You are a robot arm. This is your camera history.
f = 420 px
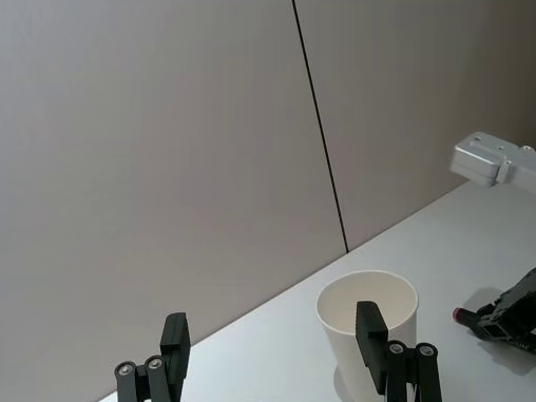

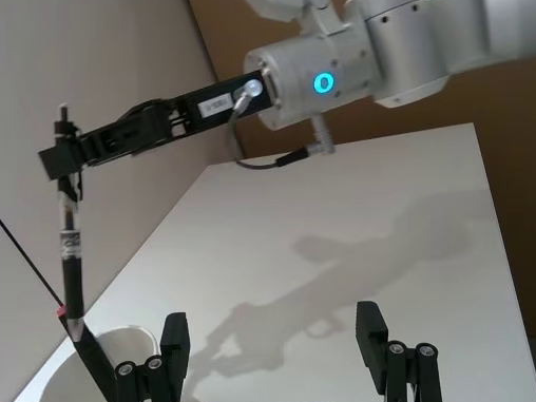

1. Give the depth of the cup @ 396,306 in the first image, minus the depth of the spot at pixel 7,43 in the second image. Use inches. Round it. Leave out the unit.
-3
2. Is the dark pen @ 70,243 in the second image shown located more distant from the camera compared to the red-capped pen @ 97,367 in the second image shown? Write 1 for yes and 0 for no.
0
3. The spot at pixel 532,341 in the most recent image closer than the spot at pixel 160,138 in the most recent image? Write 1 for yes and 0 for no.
0
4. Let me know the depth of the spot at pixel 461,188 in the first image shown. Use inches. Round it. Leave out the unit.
30
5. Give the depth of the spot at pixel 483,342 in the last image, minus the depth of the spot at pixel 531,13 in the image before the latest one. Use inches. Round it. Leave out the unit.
-14
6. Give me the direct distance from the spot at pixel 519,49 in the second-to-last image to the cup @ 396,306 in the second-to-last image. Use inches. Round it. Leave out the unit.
23
